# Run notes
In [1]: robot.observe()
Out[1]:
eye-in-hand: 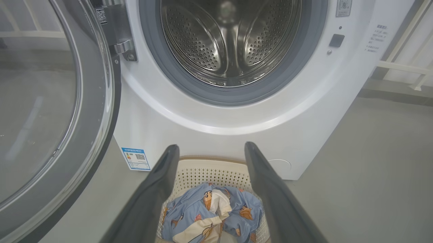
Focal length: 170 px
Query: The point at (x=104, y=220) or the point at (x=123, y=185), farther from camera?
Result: point at (x=123, y=185)
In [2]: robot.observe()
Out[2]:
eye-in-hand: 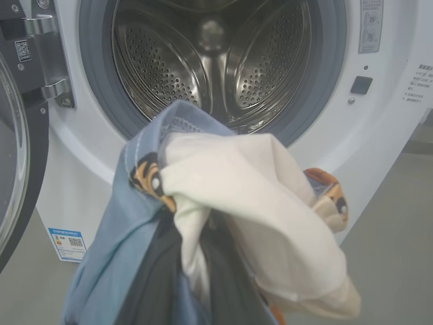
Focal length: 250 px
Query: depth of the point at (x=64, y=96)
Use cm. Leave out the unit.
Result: 31.1
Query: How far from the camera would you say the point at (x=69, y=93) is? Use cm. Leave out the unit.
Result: 31.0
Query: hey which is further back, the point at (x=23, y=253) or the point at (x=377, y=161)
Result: point at (x=23, y=253)
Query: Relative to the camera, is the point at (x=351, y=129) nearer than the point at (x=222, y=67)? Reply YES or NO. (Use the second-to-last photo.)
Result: NO.
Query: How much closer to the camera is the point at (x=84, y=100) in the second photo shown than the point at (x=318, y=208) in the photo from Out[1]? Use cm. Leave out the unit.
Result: 18.4
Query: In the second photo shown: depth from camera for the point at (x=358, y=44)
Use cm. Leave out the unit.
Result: 29.4
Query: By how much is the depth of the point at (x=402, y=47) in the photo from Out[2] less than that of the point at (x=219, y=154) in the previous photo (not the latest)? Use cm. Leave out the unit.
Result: 19.1
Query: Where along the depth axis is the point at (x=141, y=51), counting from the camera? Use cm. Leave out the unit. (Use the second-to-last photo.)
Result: 31.9
